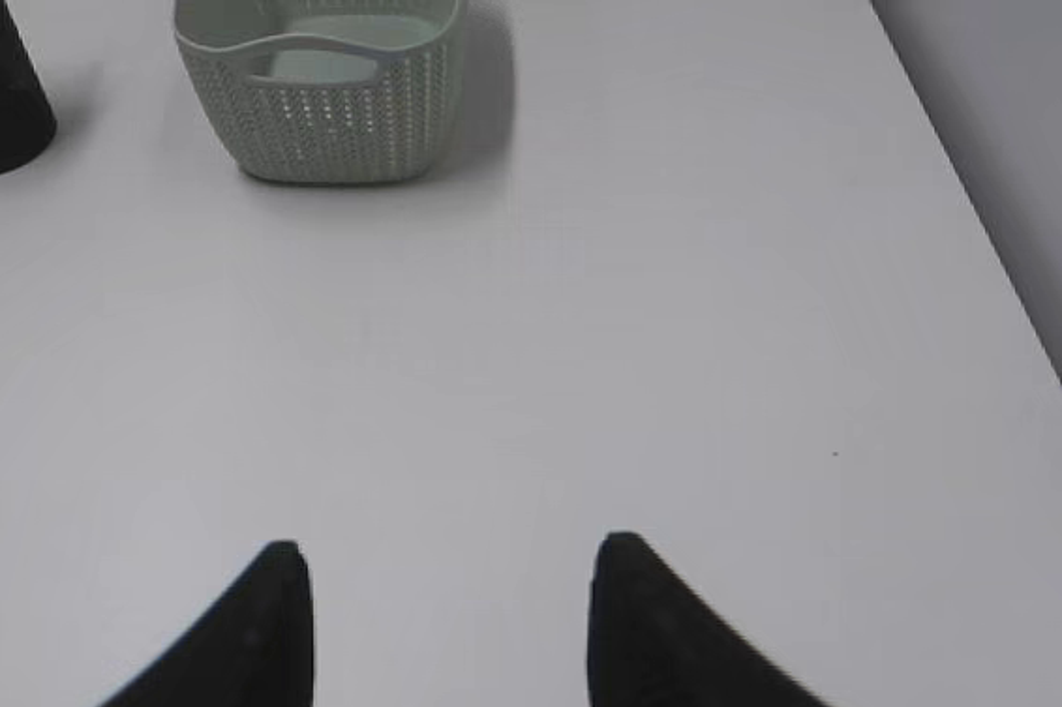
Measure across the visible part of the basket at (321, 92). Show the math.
Real size: about 13.5 cm
Edges: (196, 91), (458, 91)
Size in pixels = 458 - 196 = 262 px
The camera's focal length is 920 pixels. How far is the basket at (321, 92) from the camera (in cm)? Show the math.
Depth = focal length * real size / size in pixels = 920 * 13.5 / 262 = 47.4 cm
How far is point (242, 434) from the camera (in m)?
0.404
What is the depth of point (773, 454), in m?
0.388
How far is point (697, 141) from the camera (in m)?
0.524
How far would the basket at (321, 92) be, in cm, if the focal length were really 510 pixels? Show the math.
Depth = focal length * real size / size in pixels = 510 * 13.5 / 262 = 26.3 cm
